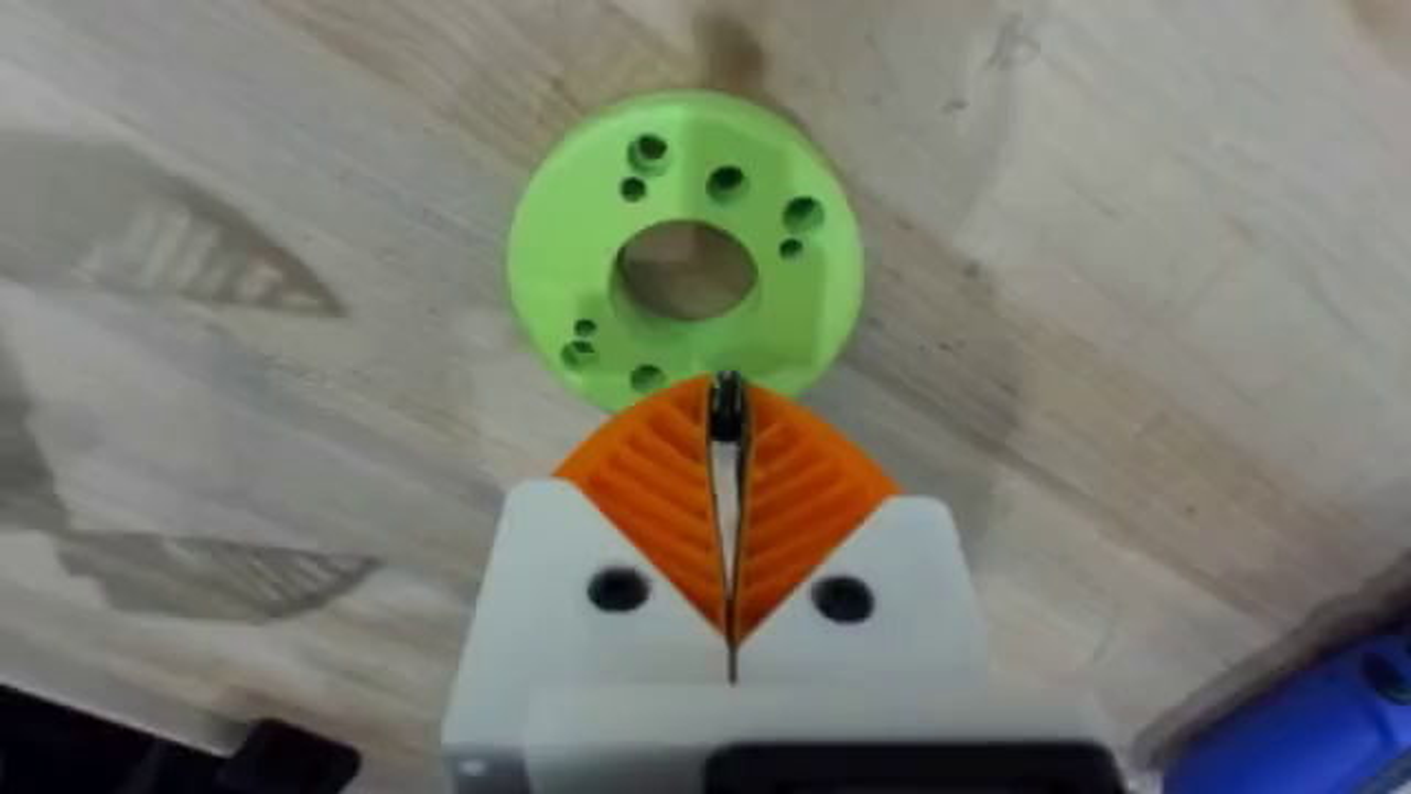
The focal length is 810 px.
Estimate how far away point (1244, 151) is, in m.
0.197
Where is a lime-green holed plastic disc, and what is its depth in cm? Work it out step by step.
Pixel: (684, 155)
Opposite edges: (510, 262), (857, 232)
Size in pixels = sqrt((857 - 510)**2 + (262 - 232)**2) = 348 px
True size ~ 8.4 cm
Depth = focal length * true size / size in pixels = 810 * 8.4 / 348 = 19.6 cm
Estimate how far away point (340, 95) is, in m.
0.192
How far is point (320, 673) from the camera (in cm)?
32.3
